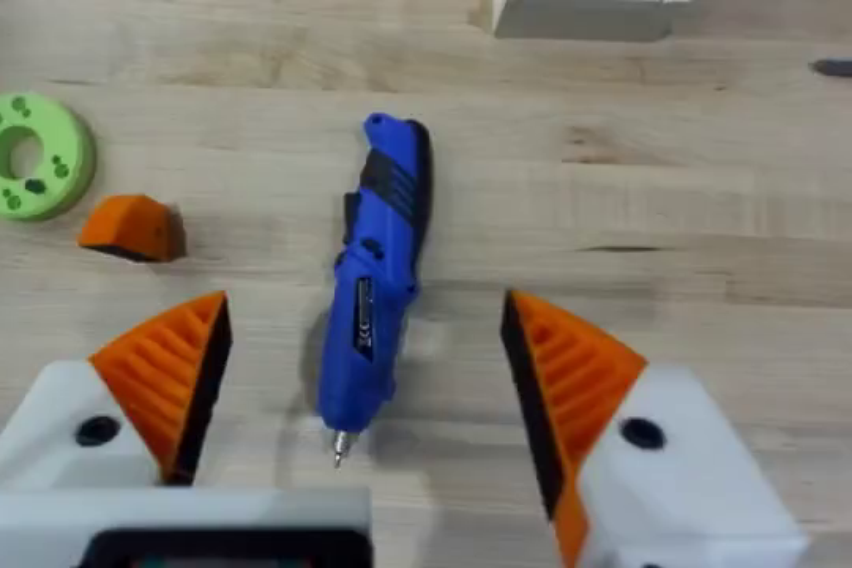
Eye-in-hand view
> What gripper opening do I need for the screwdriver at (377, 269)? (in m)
0.051 meters.
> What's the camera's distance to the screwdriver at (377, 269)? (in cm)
35.4 centimeters.
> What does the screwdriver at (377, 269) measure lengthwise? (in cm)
22.3 centimeters.
